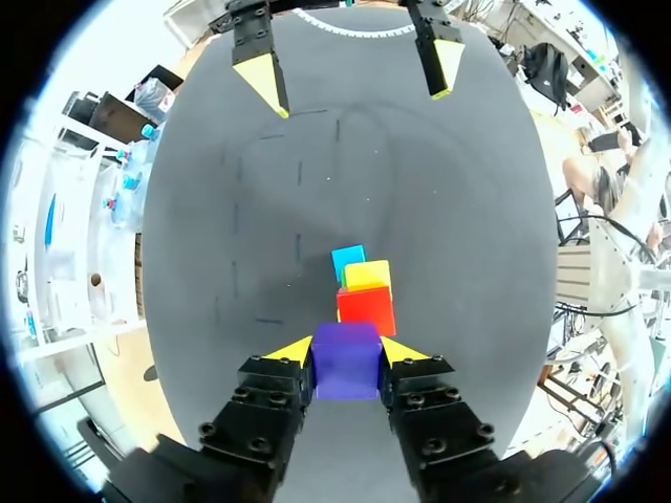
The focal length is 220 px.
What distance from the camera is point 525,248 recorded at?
228 mm

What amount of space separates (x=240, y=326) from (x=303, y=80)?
360 mm

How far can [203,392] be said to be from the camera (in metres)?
0.249

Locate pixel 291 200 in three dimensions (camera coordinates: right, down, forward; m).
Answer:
(-0.062, -0.065, 0.246)

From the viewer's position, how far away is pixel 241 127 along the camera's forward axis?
0.830 feet

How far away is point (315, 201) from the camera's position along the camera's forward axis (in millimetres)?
244

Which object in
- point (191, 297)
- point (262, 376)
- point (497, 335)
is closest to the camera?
point (262, 376)

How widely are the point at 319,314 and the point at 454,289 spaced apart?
0.523 feet

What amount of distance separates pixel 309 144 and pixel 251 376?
0.839 ft

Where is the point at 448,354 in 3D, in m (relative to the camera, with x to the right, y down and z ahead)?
(0.127, 0.122, 0.233)

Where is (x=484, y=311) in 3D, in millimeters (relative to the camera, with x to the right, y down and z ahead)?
(175, 70, 231)

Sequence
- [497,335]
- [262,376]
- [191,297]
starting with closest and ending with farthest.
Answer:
1. [262,376]
2. [497,335]
3. [191,297]

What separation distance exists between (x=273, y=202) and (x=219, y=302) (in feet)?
0.478

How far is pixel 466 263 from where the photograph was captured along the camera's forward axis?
23.4cm

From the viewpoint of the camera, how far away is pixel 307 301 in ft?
0.798

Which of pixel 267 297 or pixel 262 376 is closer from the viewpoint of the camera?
pixel 262 376

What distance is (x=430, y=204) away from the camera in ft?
0.778

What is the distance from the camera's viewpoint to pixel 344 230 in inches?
9.52

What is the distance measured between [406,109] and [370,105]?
0.048 m

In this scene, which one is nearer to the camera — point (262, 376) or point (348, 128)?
point (262, 376)

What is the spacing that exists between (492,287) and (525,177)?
0.575 ft

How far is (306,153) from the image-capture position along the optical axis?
0.246 meters
